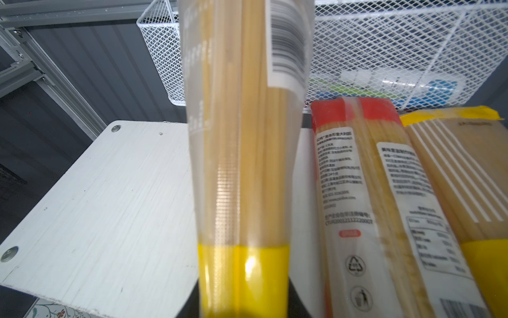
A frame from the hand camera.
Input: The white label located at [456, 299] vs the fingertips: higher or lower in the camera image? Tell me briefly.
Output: The white label located at [456, 299] is lower in the camera image.
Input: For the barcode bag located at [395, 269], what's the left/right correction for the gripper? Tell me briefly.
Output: Estimate: 0.089 metres right.
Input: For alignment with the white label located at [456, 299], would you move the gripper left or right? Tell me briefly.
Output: Right, judging by the image.
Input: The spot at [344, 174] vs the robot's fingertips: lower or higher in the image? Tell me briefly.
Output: The spot at [344, 174] is higher in the image.
